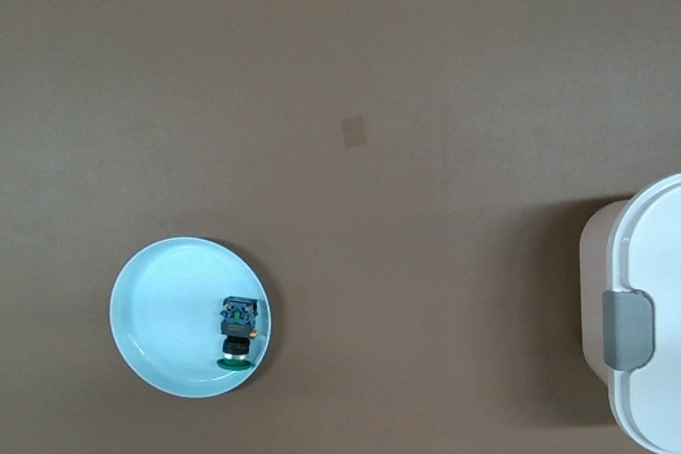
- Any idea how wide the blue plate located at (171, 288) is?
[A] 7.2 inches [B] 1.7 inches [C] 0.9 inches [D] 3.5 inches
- A
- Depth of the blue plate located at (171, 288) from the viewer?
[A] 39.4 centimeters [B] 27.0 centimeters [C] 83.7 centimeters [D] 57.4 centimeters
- D
